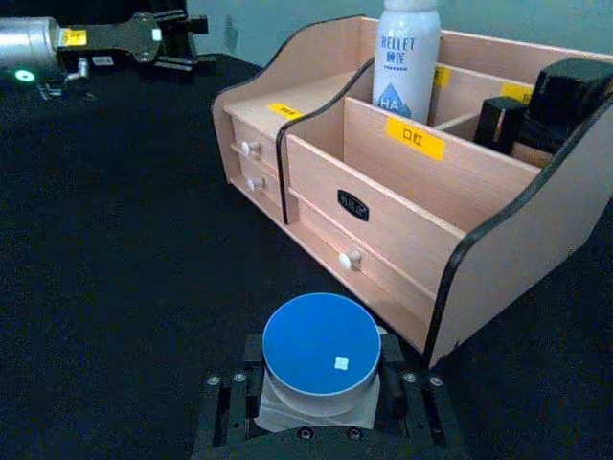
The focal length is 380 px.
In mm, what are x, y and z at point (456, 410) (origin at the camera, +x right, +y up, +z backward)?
(82, -97, -201)

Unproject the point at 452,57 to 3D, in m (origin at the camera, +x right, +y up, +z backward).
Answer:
(0.130, 0.151, -0.328)

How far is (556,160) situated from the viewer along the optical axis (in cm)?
18.2

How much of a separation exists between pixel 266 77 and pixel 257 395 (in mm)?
317

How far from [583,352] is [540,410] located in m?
0.055

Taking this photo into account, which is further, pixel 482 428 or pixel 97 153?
pixel 97 153

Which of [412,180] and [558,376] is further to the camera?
[412,180]

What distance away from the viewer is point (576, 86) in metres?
0.182

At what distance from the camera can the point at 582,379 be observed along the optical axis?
0.213 metres

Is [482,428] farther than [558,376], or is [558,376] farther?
[558,376]

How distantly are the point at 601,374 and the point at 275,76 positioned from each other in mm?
348

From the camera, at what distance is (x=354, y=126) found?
0.298m

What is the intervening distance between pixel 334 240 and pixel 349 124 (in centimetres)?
9.5

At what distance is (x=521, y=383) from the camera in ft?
0.694

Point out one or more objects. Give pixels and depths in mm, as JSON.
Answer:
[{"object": "tiered storage box", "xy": [383, 192], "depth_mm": 212}, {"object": "facial cleanser", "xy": [407, 58], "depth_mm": 257}, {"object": "watermelon frost", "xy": [322, 345], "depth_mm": 146}, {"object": "small dark bottle", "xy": [575, 90], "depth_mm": 183}]

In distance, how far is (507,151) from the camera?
0.233m

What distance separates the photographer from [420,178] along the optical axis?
26.1cm

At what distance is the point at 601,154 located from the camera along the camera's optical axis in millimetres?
213
